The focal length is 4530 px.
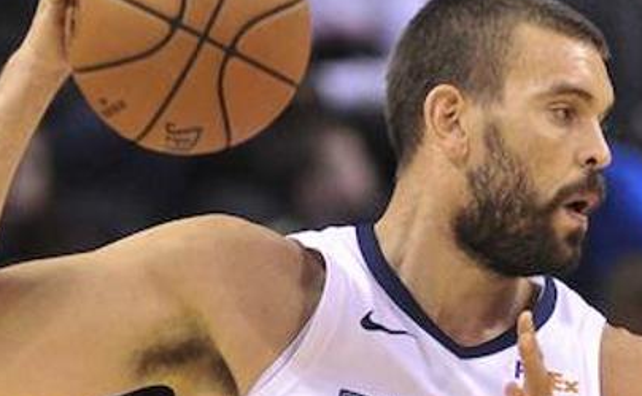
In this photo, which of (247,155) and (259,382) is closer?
(259,382)

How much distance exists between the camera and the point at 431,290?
30.7ft

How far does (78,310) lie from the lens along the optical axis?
28.9 ft

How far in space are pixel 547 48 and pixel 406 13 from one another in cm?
953

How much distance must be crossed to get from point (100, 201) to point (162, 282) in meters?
8.42

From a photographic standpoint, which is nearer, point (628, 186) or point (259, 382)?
point (259, 382)

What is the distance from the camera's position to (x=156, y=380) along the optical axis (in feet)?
29.7

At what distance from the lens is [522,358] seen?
8.35 m

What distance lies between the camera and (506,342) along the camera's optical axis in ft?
30.4

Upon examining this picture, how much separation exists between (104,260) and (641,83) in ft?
34.9

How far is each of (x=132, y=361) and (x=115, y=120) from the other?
0.55 meters

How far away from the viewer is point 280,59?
371 inches

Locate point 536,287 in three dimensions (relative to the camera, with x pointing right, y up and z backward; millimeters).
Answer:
(461, -190, -9681)

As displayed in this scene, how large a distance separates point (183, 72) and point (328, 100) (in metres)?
8.65

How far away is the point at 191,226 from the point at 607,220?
8864 millimetres

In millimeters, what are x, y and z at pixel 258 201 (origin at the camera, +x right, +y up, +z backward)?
(-237, -12, -17068)

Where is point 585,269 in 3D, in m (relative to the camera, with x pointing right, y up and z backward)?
(1.05, -0.28, -17.91)

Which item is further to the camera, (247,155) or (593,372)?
(247,155)

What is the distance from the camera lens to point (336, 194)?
658 inches

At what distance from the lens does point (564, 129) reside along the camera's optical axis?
904cm

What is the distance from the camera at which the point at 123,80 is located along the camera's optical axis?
905 centimetres
